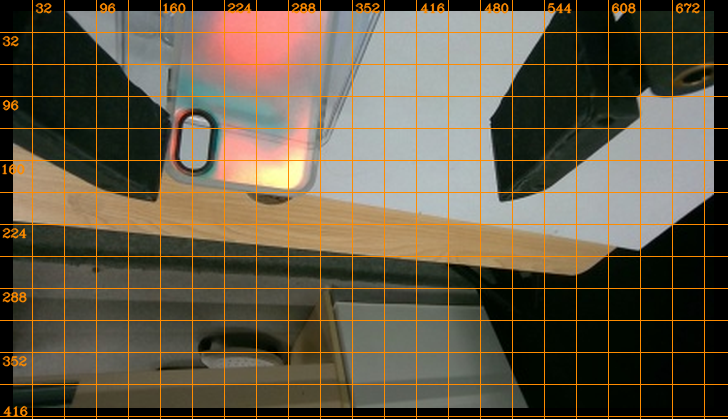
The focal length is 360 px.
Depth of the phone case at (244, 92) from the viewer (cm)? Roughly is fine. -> 17 centimeters
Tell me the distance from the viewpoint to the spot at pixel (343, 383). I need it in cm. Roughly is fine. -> 127 centimeters
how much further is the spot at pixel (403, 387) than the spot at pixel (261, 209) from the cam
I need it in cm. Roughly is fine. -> 98 centimeters
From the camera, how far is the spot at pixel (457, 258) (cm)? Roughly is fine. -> 49 centimeters
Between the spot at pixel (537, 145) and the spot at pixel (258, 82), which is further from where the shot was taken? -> The spot at pixel (258, 82)
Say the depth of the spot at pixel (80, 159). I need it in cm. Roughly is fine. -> 7 centimeters
